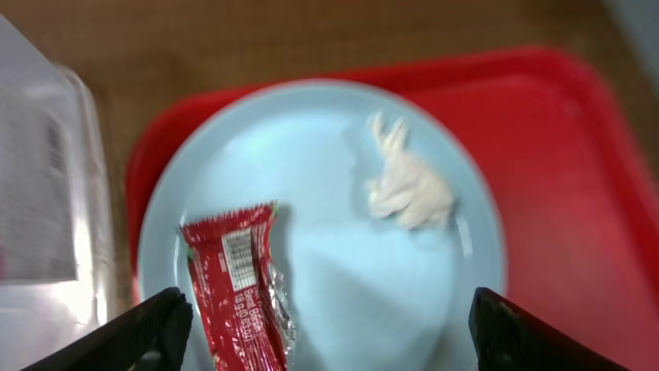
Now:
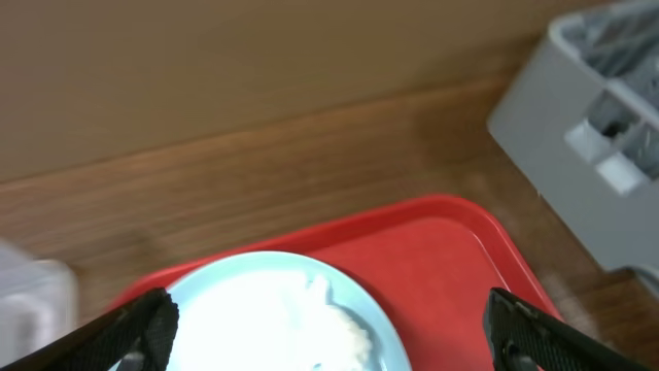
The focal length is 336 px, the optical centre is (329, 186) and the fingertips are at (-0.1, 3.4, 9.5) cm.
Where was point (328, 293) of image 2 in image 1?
[407, 139]
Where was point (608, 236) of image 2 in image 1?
out of view
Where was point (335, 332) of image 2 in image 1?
[412, 182]
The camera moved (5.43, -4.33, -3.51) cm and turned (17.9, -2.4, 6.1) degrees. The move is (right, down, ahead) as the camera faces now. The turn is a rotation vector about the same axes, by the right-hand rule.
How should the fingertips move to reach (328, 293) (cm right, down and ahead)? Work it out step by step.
Same point in image 1: (407, 139)
Lens distortion: small
Without the rotation = (407, 139) rotated by (-17.9, 2.4, -6.1) degrees = (422, 236)
Parallax in x = 422 − 328 = 94 px
Pixels from centre = 422 − 329 = 93 px
Depth = (focal length × move right − pixels from centre × move ahead) ÷ parallax = (336 × 5.43 − 93 × (-3.51)) ÷ 94 = (1824.48 − (-326.43)) ÷ 94 = 2150.91 ÷ 94 = 22.9 cm
Right of the camera = (x − centre x) × depth ÷ focal length = (328 − 329) × 22.9 ÷ 336 = -0.1 cm
Down from the camera = (y − centre y) × depth ÷ focal length = (293 − 186) × 22.9 ÷ 336 = 7.3 cm
Offset = (right, down, depth) − fingertips = (-0.1, 7.3, 22.9) − (-0.1, 3.4, 9.5) = (0.0, 3.9, 13.4) cm
If I closed now, would that point be between the fingertips? no
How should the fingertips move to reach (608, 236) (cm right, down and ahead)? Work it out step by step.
Same point in image 1: out of view, so can't triangulate
Depth by eye ≈ 24.2 cm
Right of the camera ≈ 20.4 cm
Down from the camera ≈ 3.6 cm
Offset = (right, down, depth) − fingertips = (20.4, 3.6, 24.2) − (-0.1, 3.4, 9.5) = (20.5, 0.2, 14.7) cm
If I closed now, would that point be between the fingertips? no
